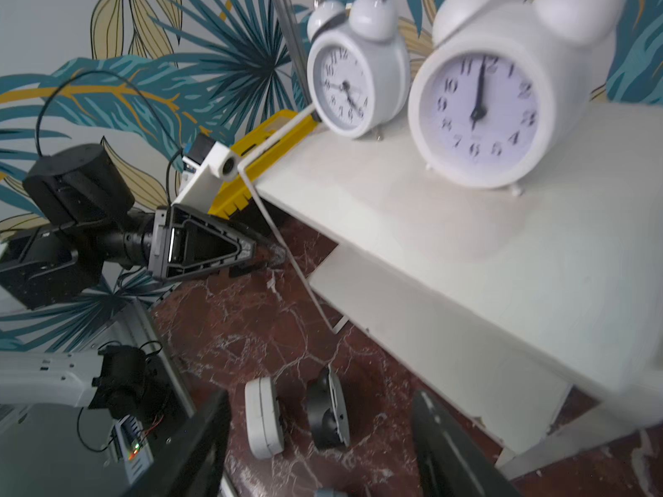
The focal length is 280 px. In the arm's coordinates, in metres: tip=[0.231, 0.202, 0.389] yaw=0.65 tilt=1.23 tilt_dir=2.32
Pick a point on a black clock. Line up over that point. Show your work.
Black clock: at (327, 412)
Going straight down, the gripper lands at: (348, 437)
Error right in the image ≈ -0.072 m
Error up in the image ≈ 0.074 m
Image right, in the arm's axes = (cos(yaw), sin(yaw)) = (cos(0.65), sin(0.65)) = (0.796, 0.605)
Image up, in the arm's axes = (-sin(yaw), cos(yaw)) = (-0.605, 0.796)
Move = error right × image right + error up × image up = -0.072 × (0.796, 0.605) + 0.074 × (-0.605, 0.796) = (-0.102, 0.015) m
Target = tip + move = (0.231, 0.202) + (-0.102, 0.015) = (0.129, 0.217) m
Distance to move = √((-0.102)² + 0.015²) = 0.103 m
Lined up to begin with (within 0.02 m)? 0.103 ≥ 0.02, so no
